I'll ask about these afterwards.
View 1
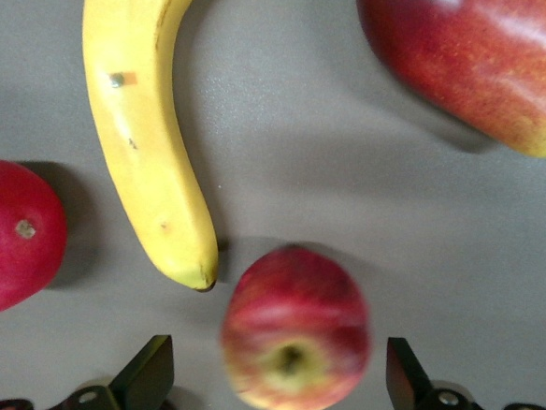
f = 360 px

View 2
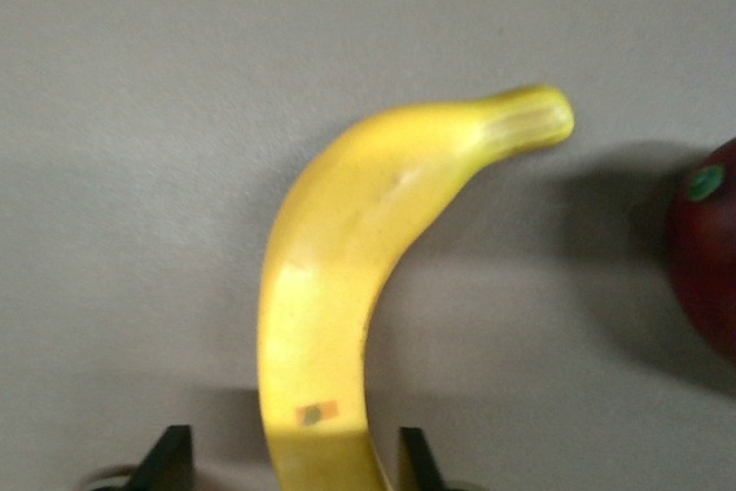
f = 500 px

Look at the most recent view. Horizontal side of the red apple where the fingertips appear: left
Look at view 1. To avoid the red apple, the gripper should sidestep right.
